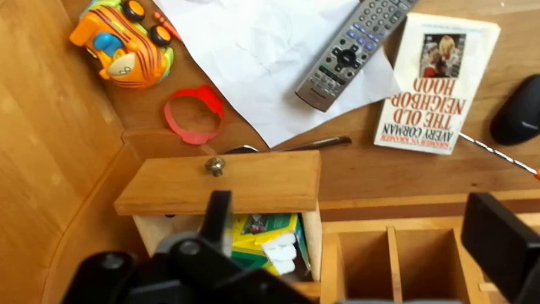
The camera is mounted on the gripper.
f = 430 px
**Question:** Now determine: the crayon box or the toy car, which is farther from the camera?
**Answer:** The toy car.

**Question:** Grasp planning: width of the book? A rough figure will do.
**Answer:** 10 cm.

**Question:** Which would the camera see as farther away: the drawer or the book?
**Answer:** The book.

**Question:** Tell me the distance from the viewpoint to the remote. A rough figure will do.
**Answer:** 51 cm.

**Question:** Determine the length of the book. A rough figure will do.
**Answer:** 18 cm.

